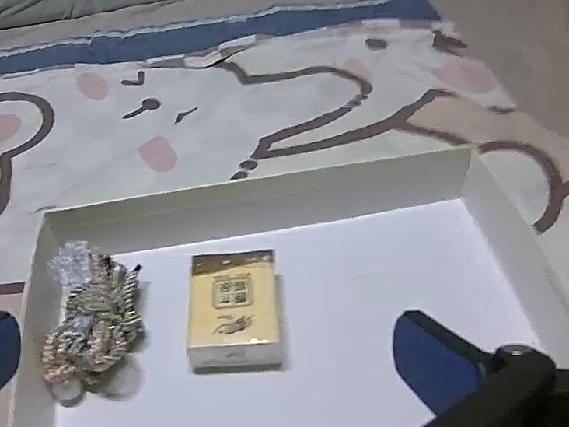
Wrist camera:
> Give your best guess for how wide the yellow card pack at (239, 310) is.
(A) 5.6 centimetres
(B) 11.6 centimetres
(A) 5.6 centimetres
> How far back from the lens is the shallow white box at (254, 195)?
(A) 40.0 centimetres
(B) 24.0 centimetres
(A) 40.0 centimetres
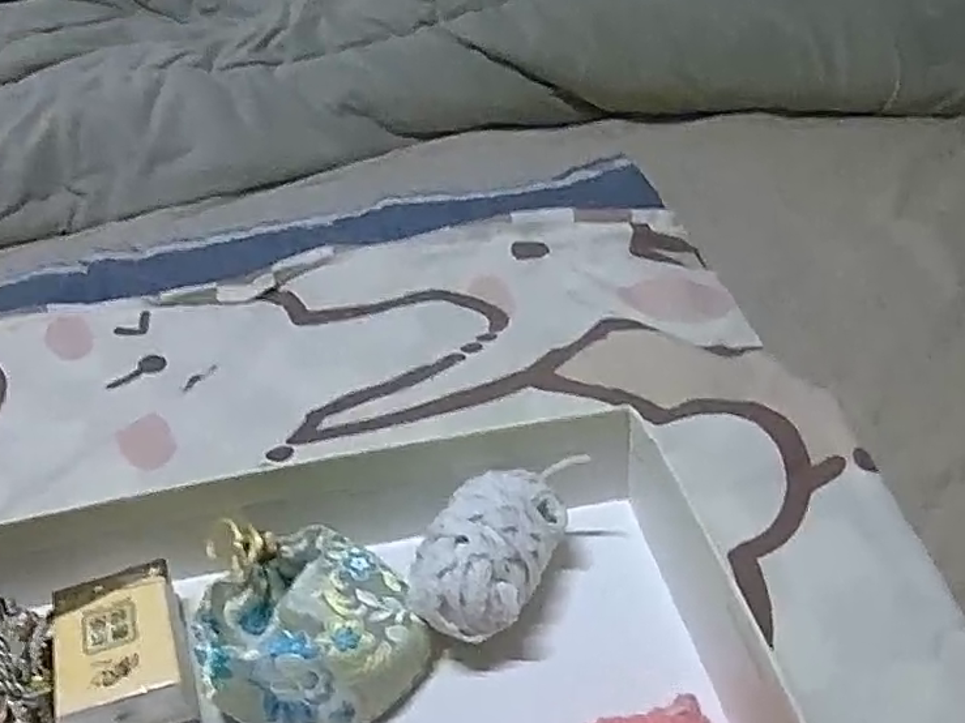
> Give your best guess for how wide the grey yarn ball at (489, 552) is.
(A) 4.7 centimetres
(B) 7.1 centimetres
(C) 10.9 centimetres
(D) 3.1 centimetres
(A) 4.7 centimetres
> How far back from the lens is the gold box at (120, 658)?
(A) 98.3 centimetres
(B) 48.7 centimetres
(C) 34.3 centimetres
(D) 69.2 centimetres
(C) 34.3 centimetres
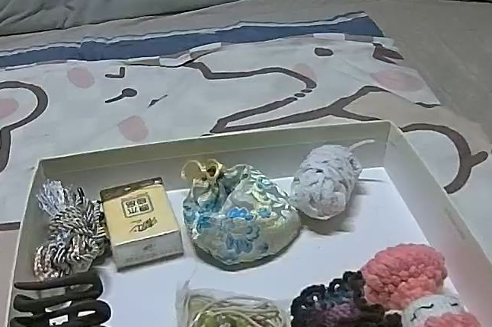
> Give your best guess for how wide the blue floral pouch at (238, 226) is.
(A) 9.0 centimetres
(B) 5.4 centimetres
(A) 9.0 centimetres
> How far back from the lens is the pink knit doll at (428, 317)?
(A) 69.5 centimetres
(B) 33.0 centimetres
(B) 33.0 centimetres
